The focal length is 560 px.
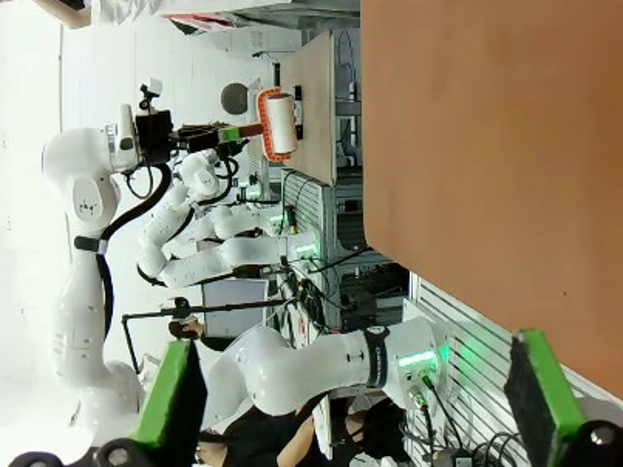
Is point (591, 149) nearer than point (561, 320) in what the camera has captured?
Yes

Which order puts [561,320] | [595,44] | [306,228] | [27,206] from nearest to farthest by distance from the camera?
[595,44]
[561,320]
[306,228]
[27,206]

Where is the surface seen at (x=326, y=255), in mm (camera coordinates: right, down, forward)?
(60, 88, 2189)

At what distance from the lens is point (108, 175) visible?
0.95 m

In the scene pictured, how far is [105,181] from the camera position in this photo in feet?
3.09

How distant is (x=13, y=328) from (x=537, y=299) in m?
3.92

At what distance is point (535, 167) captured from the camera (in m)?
0.63

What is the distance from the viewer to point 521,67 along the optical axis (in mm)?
636

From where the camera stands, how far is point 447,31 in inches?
32.50

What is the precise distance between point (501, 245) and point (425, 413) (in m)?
0.55

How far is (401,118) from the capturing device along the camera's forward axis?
1060 millimetres

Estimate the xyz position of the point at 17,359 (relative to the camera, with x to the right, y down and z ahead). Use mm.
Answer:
(-2183, 936, 3692)

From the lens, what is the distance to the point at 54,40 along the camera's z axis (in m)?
3.36

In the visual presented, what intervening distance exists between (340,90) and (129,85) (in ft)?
6.79

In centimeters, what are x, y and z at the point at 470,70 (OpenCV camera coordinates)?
(23.1, -23.9, 77.1)

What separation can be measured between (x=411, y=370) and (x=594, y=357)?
57.1 cm

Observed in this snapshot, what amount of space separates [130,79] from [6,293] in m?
1.74

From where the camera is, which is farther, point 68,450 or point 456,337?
point 68,450

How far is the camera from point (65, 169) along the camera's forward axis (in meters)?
0.90

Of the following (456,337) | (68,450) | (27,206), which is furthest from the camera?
(27,206)

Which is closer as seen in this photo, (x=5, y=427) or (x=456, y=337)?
(x=456, y=337)

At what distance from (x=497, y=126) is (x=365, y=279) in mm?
1767

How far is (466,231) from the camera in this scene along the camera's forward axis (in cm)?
82.9
